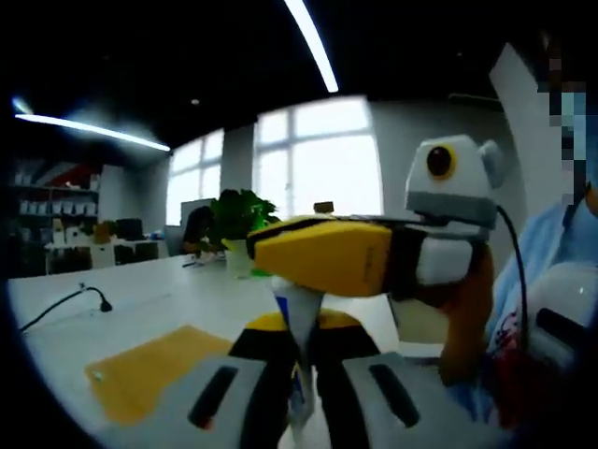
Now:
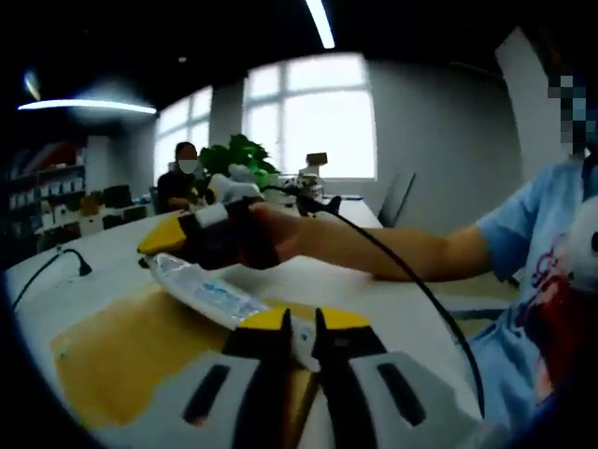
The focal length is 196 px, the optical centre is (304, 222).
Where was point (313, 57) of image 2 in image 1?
[318, 102]
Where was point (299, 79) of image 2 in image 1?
[306, 124]
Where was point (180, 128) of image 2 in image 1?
[193, 169]
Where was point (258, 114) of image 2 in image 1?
[268, 160]
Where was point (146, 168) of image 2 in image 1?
[158, 205]
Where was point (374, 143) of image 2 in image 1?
[379, 187]
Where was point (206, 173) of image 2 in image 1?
[218, 221]
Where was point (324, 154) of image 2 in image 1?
[331, 203]
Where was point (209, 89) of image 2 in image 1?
[221, 132]
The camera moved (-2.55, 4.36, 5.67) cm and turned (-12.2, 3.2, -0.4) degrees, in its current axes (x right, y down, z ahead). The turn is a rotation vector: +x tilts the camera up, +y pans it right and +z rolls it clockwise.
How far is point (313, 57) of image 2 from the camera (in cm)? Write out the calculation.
In image 1: (318, 102)
Lens distortion: too large to triangulate
Depth ≈ 196.1 cm
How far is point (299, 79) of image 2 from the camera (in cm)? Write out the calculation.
In image 1: (306, 124)
Lens distortion: too large to triangulate
Depth ≈ 210.2 cm
